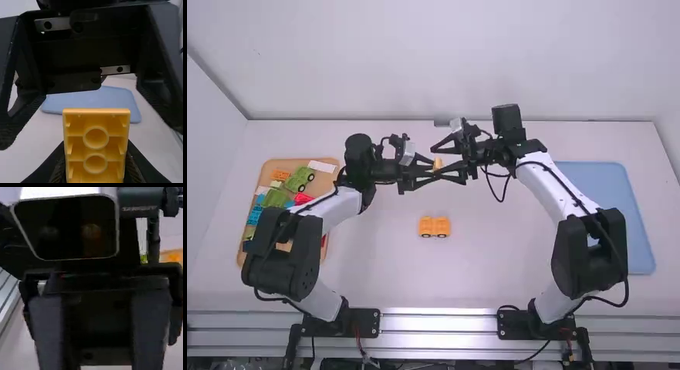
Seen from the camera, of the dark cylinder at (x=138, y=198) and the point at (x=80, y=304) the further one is the point at (x=80, y=304).
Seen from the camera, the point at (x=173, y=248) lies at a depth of 748 mm.
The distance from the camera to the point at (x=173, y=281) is 149 mm.
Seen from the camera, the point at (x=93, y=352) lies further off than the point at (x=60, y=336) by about 39 mm.
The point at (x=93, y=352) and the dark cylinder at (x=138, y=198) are 99 mm apart.
